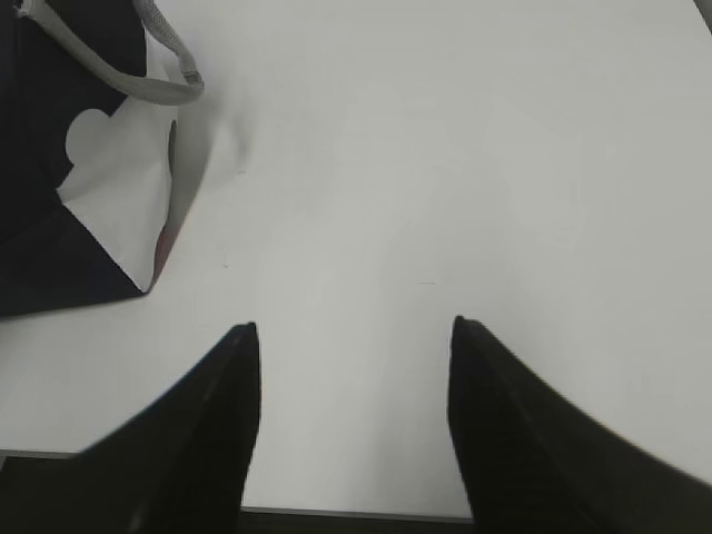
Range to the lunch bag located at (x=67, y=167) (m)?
approx. 0.34 m

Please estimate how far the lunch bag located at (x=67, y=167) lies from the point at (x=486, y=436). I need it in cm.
approx. 33 cm

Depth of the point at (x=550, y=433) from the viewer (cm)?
approx. 8 cm

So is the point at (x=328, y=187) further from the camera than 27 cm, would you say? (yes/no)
yes

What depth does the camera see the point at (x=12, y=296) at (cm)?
approx. 38 cm

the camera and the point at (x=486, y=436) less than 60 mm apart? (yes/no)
no

